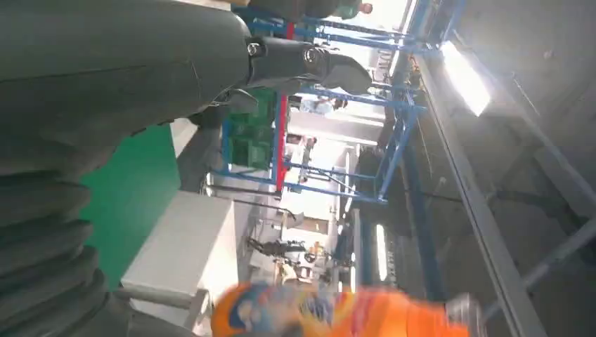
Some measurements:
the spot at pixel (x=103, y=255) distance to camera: 64.3 cm
